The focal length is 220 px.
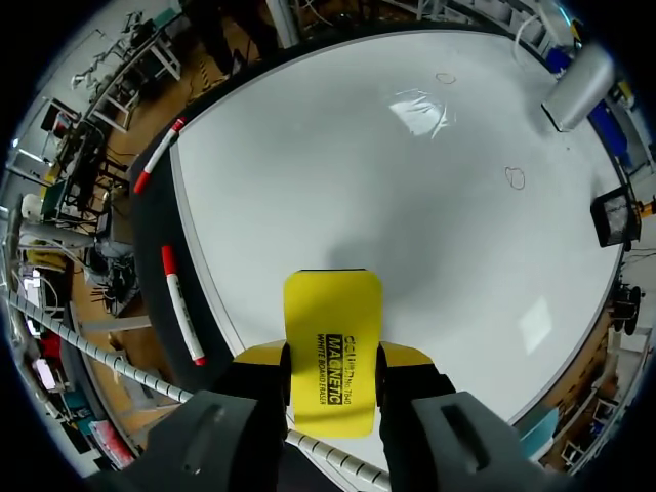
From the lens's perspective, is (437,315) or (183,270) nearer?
(437,315)

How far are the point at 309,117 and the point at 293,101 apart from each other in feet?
0.126

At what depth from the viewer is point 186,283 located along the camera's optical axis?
20.5 centimetres

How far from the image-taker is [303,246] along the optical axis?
0.187m

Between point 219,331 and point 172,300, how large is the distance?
0.235ft

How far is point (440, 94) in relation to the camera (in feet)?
0.631

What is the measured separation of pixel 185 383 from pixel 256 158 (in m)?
0.295

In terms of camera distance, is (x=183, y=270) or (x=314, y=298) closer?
(x=314, y=298)

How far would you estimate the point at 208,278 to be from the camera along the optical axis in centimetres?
19.5

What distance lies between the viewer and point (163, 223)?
0.220 m

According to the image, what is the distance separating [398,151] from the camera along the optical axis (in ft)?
0.619

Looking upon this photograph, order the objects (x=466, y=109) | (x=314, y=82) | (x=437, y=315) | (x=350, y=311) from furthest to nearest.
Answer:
1. (x=314, y=82)
2. (x=466, y=109)
3. (x=437, y=315)
4. (x=350, y=311)

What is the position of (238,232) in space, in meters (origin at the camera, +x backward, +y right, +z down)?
(-0.198, -0.093, -0.018)

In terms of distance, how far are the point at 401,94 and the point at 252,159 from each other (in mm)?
188

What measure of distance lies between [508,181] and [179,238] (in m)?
0.384

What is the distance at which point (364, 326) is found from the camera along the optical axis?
0.093m

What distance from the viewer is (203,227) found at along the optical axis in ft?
0.670

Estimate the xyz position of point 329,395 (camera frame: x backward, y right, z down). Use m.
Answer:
(-0.089, -0.002, 0.071)

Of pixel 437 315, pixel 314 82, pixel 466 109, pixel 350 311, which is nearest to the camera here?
pixel 350 311

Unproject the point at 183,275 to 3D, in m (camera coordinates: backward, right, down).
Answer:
(-0.207, -0.173, 0.028)

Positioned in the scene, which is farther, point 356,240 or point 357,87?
point 357,87

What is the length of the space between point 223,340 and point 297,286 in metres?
0.154

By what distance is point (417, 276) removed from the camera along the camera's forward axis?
172 mm
